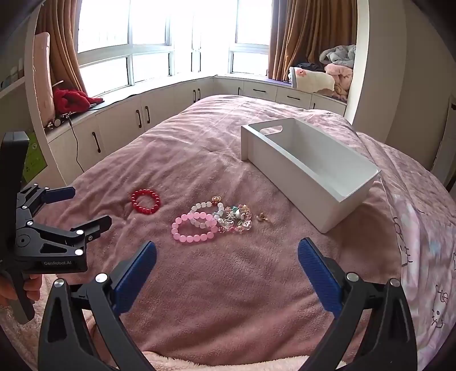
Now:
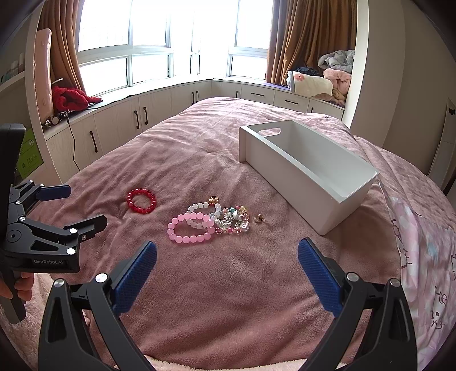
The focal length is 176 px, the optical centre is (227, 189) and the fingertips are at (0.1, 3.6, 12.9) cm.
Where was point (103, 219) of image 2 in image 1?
[107, 220]
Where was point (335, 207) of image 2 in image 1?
[336, 206]
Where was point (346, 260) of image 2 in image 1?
[347, 259]
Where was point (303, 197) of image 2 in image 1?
[305, 196]
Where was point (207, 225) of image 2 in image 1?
[210, 224]
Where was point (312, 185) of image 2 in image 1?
[313, 183]
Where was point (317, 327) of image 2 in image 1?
[317, 324]
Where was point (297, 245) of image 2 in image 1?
[297, 245]
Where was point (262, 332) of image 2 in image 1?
[264, 329]
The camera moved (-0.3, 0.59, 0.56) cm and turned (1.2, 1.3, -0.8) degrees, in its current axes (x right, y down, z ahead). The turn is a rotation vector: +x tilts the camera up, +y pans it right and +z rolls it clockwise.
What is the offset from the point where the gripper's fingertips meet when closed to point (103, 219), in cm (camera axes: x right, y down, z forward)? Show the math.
Match in image 1: (107, 220)
Lens distortion: too large to triangulate
Estimated depth ≈ 14.6 cm
Right of the camera ≈ -12.9 cm
Down from the camera ≈ 3.1 cm
Offset = (right, down, depth) − fingertips = (-12.9, 3.1, 14.6) − (0.1, 3.6, 12.9) = (-13.0, -0.5, 1.7) cm
Would closing now pinch that exact spot? no
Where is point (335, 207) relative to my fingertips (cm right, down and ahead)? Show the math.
Match in image 1: (336, 206)
Lens distortion: too large to triangulate
Estimated depth ≈ 22.4 cm
Right of the camera ≈ 16.1 cm
Down from the camera ≈ 2.6 cm
Offset = (right, down, depth) − fingertips = (16.1, 2.6, 22.4) − (0.1, 3.6, 12.9) = (16.0, -1.0, 9.5) cm
Would closing now pinch that exact spot? no
